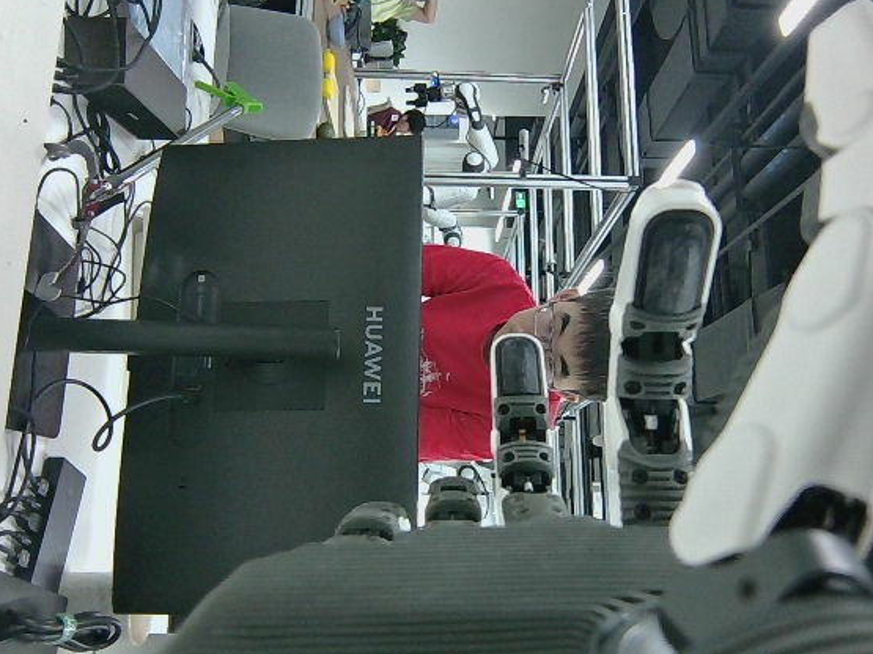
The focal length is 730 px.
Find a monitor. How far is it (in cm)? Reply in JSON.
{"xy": [290, 239], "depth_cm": 83.2}
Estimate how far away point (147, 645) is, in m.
0.915
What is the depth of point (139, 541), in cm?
76.7
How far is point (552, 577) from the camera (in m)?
0.104
